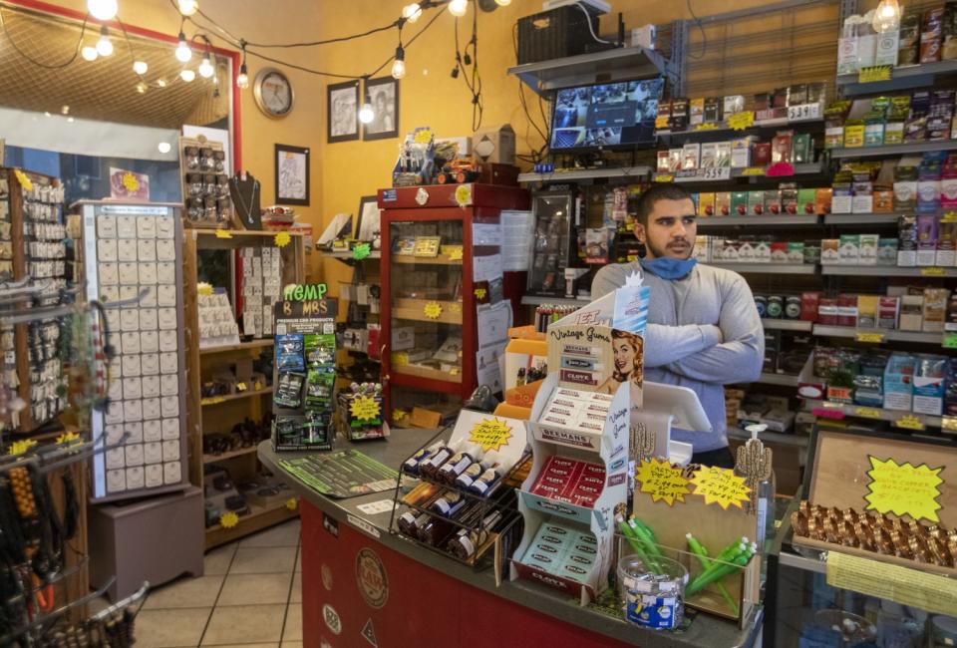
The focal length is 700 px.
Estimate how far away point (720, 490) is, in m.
1.49
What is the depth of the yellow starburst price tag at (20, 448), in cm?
262.1
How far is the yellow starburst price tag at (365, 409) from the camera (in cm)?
280.3
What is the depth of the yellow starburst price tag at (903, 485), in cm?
149.8
